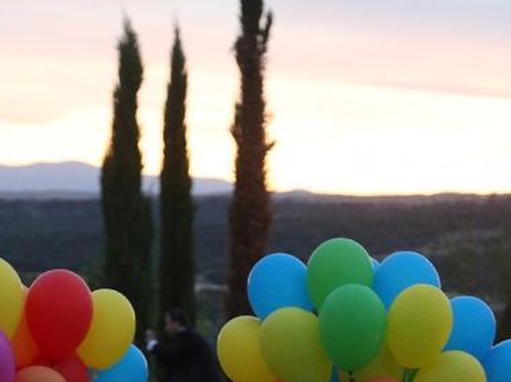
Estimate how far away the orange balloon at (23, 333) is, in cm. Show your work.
Edge pixels: (24, 290), (36, 360)
Actual size: about 28.7 cm
Apparent size = sqrt((36 - 24)^2 + (360 - 290)^2) = 71 px
Focal length: about 1450 px
Depth = focal length * actual size / apparent size = 1450 * 28.7 / 71 = 586.1 cm
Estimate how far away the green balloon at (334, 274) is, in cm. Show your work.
Edge pixels: (307, 288), (371, 258)
Actual size: about 28.4 cm
Apparent size = sqrt((371 - 307)^2 + (288 - 258)^2) = 71 px
Depth = focal length * actual size / apparent size = 1450 * 28.4 / 71 = 580.0 cm
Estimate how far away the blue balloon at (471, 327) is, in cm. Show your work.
Edge pixels: (479, 297), (479, 360)
Actual size: about 25.6 cm
Apparent size = 360 - 297 = 63 px
Depth = focal length * actual size / apparent size = 1450 * 25.6 / 63 = 589.2 cm
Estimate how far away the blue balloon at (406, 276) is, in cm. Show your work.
Edge pixels: (373, 288), (433, 264)
Actual size: about 26.3 cm
Apparent size = sqrt((433 - 373)^2 + (288 - 264)^2) = 65 px
Depth = focal length * actual size / apparent size = 1450 * 26.3 / 65 = 586.7 cm
